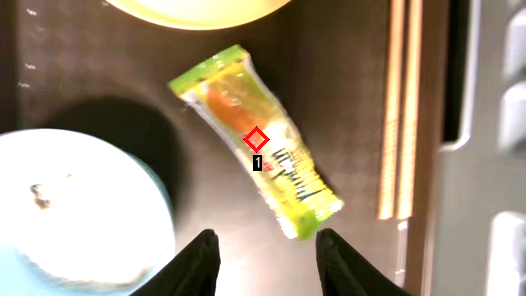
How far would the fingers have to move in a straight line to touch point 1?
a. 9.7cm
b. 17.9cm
a.

